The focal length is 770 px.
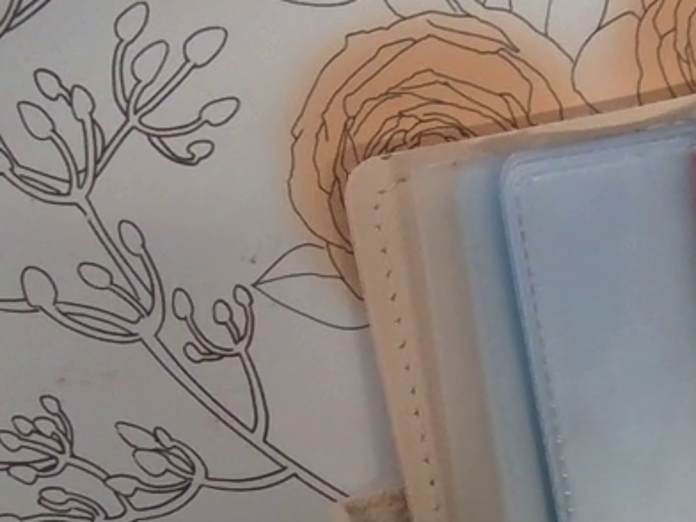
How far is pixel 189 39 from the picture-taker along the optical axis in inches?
3.93

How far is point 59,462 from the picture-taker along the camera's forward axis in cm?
9.7

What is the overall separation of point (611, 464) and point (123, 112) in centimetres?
7.5

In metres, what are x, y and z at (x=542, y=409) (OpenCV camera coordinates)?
(0.024, 0.018, 0.094)

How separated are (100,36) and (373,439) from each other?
0.062 meters

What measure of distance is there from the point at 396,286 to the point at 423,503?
28 millimetres

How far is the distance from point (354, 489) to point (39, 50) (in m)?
0.069

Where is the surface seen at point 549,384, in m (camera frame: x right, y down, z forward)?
(0.025, 0.015, 0.094)

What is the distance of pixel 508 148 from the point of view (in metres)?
0.098

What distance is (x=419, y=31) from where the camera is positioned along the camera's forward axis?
0.331 ft

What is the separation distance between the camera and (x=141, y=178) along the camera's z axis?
99 millimetres

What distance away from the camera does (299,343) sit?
99 mm

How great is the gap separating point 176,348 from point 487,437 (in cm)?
4.1

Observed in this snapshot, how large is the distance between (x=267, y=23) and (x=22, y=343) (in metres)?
0.052

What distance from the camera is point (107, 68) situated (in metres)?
0.099

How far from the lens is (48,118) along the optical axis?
99 mm

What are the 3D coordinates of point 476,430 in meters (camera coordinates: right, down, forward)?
(0.016, 0.021, 0.095)

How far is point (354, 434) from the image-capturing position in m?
0.099
